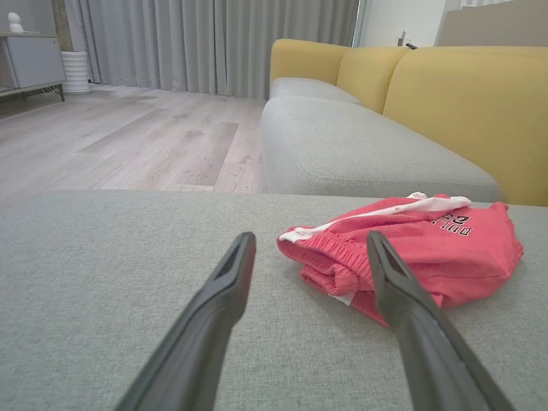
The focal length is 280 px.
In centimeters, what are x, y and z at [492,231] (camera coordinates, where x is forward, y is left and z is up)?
(28.2, -24.6, -2.9)

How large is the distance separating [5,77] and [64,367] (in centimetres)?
264.9

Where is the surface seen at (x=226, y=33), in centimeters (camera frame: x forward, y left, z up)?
(327.3, 52.9, 193.7)

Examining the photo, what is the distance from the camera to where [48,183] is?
3.923 feet

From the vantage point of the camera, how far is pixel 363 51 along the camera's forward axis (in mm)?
2003

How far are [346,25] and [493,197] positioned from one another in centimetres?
333.5

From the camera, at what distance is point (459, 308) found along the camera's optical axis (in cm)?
21.2

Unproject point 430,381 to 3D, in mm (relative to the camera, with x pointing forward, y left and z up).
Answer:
(53, -33, -37)

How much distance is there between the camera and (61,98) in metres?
2.54

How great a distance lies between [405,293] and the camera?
0.07m

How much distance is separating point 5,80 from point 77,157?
117.2 cm

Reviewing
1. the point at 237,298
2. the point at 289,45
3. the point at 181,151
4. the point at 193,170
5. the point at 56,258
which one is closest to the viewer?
the point at 237,298

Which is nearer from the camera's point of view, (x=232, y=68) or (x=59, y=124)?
(x=59, y=124)

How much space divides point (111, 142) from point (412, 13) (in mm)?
2144

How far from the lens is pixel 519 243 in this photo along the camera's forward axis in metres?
0.26

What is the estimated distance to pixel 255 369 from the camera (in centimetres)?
17.3

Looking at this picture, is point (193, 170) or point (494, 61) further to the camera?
point (193, 170)

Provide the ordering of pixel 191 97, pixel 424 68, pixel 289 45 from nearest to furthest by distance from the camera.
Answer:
pixel 424 68 < pixel 289 45 < pixel 191 97

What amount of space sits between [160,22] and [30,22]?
1172 mm

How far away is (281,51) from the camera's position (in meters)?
2.66

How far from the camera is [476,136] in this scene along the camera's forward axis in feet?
2.67

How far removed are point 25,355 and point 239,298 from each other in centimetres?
18.8

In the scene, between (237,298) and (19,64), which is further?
(19,64)
